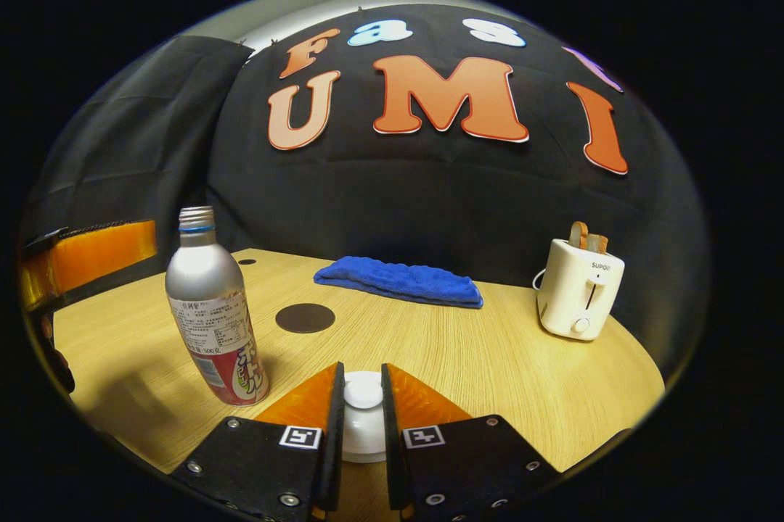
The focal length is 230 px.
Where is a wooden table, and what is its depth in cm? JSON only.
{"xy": [488, 362], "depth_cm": 25.3}
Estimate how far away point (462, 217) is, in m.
0.502
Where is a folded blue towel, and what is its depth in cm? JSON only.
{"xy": [401, 281], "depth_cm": 48.9}
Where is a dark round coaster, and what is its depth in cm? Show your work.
Location: (305, 317)
Edge pixels: (275, 318), (335, 318)
Size in pixels = 335 - 275 = 60 px
True size ≈ 10.1 cm
Distance = focal length * true size / size in pixels = 230 * 10.1 / 60 = 38.7 cm
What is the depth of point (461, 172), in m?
0.460
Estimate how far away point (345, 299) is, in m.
0.459
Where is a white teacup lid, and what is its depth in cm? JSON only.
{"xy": [363, 438], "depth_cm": 8.5}
